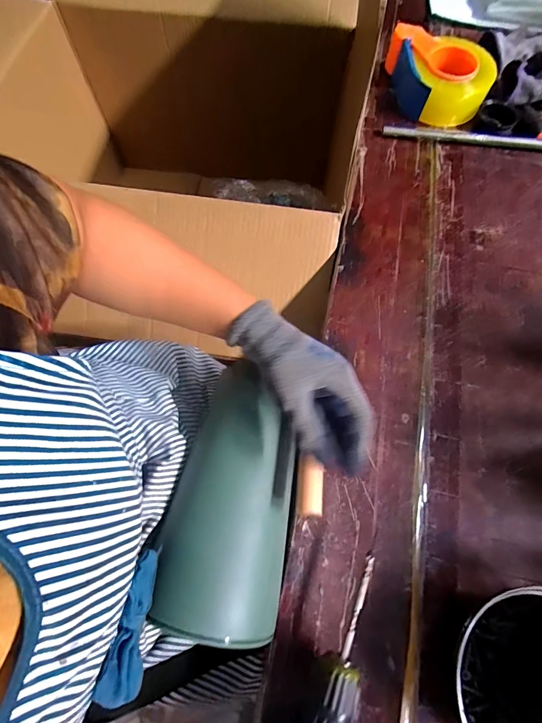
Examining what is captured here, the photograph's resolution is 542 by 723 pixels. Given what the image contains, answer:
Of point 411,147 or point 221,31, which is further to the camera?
point 221,31

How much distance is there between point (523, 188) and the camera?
1.825ft

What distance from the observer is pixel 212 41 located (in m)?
0.76

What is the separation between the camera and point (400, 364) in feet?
1.46

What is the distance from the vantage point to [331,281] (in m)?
0.50

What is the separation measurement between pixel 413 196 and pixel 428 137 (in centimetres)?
12.7

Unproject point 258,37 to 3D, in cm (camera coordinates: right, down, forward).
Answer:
(-2.7, -68.6, 77.3)

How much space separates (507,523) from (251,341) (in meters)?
0.33

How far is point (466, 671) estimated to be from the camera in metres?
0.29

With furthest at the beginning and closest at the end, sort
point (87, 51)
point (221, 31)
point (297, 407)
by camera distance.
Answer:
point (87, 51) → point (221, 31) → point (297, 407)

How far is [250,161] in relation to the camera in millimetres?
1233

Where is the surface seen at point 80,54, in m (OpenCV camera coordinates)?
(-0.449, -0.723, 0.859)

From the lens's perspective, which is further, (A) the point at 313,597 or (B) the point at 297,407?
(A) the point at 313,597

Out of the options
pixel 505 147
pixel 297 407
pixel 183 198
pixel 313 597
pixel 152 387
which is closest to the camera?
pixel 297 407

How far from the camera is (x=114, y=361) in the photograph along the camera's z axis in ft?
1.42

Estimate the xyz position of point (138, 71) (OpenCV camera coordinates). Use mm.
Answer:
(-324, -710, 895)

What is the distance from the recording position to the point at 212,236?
52.4 centimetres

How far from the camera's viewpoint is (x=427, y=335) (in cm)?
45.9

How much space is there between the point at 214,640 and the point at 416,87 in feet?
2.49

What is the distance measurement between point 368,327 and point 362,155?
299 millimetres

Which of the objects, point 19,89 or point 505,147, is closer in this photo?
point 505,147

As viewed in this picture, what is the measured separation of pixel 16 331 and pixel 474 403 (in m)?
0.44

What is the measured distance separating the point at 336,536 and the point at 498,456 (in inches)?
8.03
